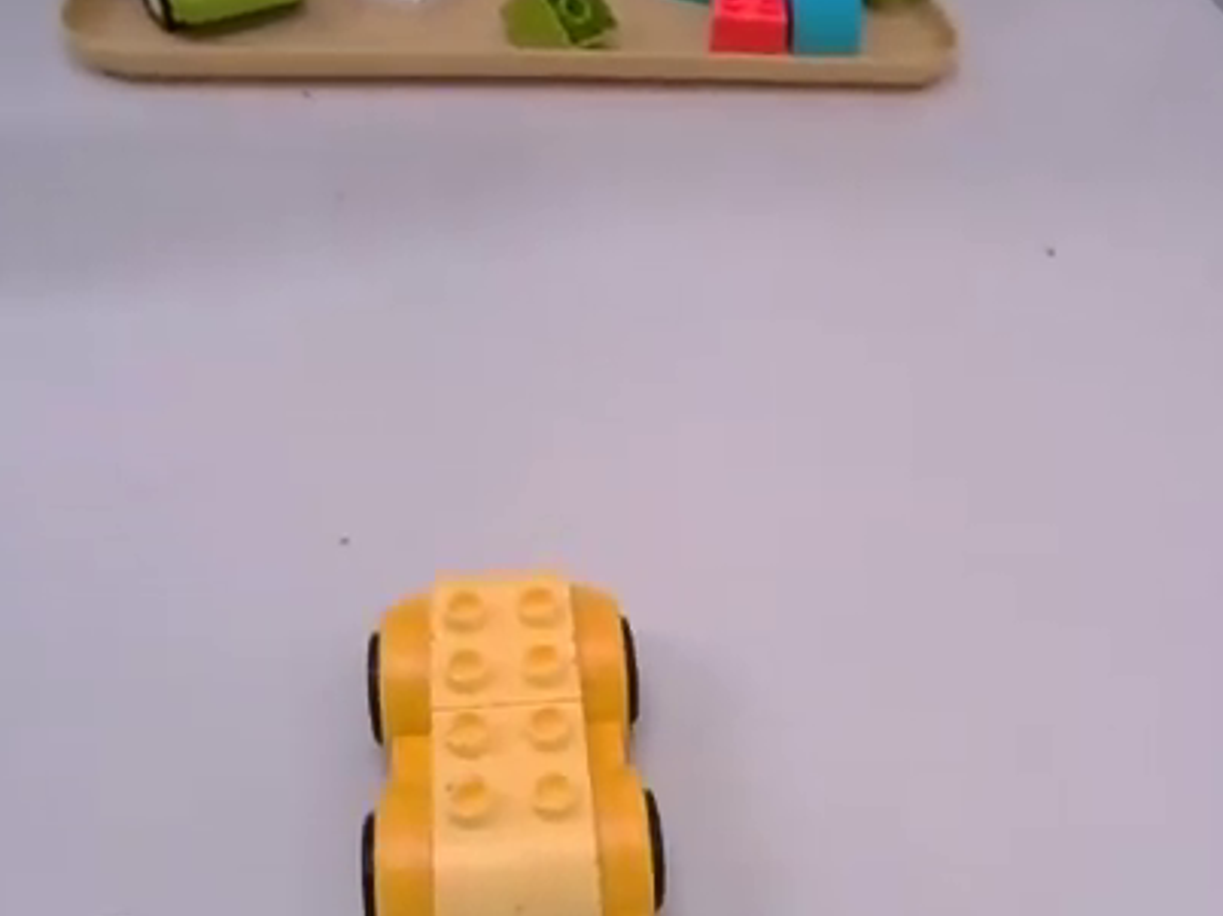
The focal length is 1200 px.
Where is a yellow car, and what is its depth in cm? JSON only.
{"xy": [512, 780], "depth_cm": 23.8}
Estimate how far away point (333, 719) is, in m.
0.287
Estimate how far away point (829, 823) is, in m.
0.284
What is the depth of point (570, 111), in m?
0.485
